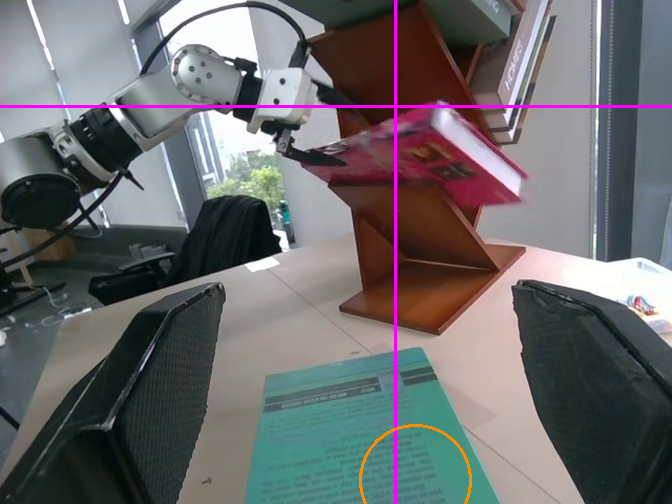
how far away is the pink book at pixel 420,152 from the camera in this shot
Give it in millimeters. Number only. 378
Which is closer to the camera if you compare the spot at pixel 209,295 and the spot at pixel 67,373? spot at pixel 209,295
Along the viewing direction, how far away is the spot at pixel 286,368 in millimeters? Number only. 484
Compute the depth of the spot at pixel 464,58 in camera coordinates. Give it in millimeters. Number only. 498
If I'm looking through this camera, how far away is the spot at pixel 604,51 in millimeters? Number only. 729
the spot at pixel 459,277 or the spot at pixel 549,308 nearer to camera spot at pixel 549,308
